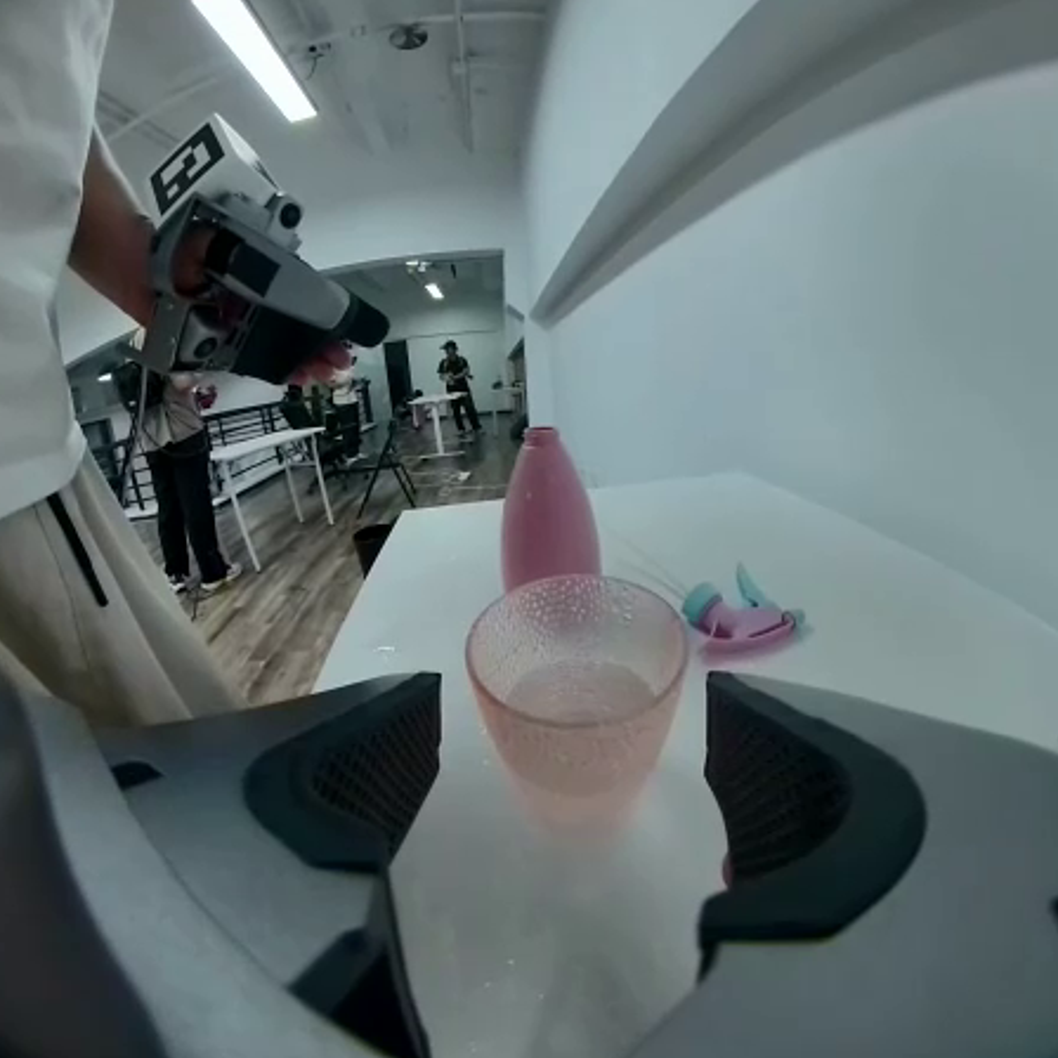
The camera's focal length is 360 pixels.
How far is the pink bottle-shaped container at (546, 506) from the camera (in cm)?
26.9
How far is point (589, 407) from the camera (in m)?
1.954
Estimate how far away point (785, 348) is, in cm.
53.8
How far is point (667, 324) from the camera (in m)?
0.959
